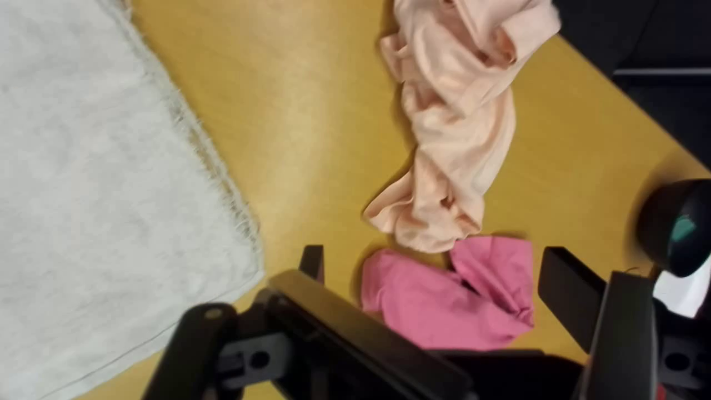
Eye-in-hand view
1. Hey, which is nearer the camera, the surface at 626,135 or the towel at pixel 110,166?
towel at pixel 110,166
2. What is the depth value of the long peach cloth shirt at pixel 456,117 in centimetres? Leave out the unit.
42.1
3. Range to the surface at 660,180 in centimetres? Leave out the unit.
69.3
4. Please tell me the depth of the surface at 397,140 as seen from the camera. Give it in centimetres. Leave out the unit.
42.7
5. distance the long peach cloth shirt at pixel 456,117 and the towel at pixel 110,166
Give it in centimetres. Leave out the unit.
31.8
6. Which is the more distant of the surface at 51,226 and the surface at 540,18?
surface at 540,18
